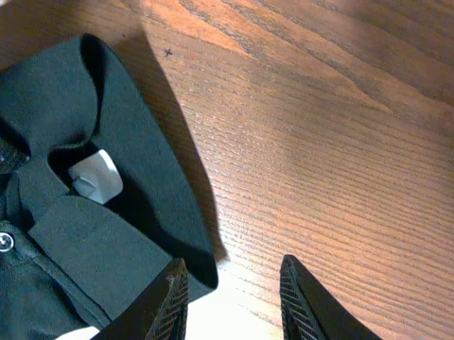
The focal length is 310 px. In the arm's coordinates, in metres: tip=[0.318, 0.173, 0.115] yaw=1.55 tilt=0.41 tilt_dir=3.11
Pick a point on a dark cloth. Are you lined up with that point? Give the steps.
Dark cloth: at (61, 105)
Going straight down, the gripper lands at: (232, 214)
Error right in the picture ≈ -0.101 m
Error up in the picture ≈ 0.071 m
Picture right, in the arm's axes = (cos(yaw), sin(yaw)) = (cos(1.55), sin(1.55)) = (0.021, 1.000)
Picture up, in the arm's axes = (-sin(yaw), cos(yaw)) = (-1.000, 0.021)
Move = error right · picture right + error up · picture up = -0.101 · (0.021, 1.000) + 0.071 · (-1.000, 0.021) = (-0.073, -0.100) m
Target = tip + move = (0.318, 0.173) + (-0.073, -0.100) = (0.245, 0.073) m
Distance to move = √((-0.073)² + (-0.100)²) = 0.124 m
Lined up (within 0.02 m)? 0.124 ≥ 0.02, so no
